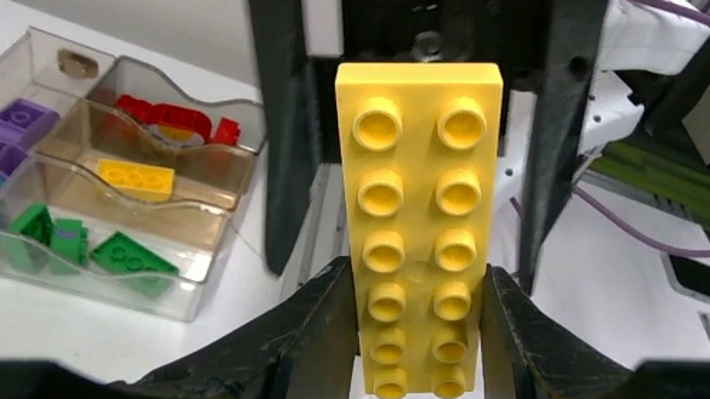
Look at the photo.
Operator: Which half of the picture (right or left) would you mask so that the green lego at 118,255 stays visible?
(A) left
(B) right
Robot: (B) right
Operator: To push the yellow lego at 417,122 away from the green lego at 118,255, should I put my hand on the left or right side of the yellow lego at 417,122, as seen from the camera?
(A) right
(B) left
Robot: (B) left
